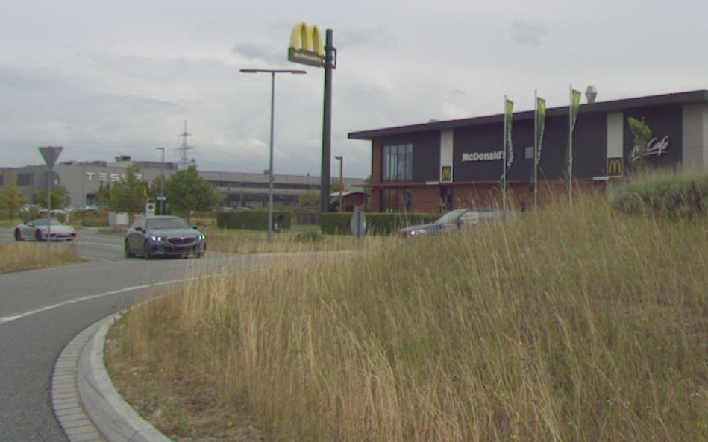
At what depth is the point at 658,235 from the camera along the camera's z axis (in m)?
8.48

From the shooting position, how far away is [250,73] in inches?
1187

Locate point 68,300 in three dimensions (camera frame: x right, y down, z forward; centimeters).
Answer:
(-442, 120, 1281)

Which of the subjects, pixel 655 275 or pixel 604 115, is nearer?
pixel 655 275

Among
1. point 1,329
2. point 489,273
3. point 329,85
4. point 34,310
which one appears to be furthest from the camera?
point 329,85

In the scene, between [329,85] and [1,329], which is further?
[329,85]

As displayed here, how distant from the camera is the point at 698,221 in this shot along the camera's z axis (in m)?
9.39

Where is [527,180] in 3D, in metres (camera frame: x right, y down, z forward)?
(13.97, -3.15, 58.32)

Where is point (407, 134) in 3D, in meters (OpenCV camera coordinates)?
(5.07, -7.82, 69.16)

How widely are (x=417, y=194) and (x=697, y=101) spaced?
31258 mm

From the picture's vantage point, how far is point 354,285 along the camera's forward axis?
32.8 feet

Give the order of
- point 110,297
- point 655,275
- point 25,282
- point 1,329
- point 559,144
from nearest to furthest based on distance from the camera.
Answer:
point 655,275
point 1,329
point 110,297
point 25,282
point 559,144

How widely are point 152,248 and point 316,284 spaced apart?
1661 cm

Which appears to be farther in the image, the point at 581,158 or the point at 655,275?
the point at 581,158

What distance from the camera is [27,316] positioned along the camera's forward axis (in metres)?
10.8

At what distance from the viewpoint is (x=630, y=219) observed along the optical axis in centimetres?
1087

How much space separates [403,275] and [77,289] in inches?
307

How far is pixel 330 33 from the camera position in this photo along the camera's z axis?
256ft

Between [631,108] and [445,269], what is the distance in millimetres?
43179

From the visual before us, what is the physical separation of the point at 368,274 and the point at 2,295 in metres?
6.85

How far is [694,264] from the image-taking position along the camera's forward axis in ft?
24.3

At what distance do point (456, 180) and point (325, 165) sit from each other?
1738cm

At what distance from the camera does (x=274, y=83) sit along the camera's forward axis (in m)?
30.0
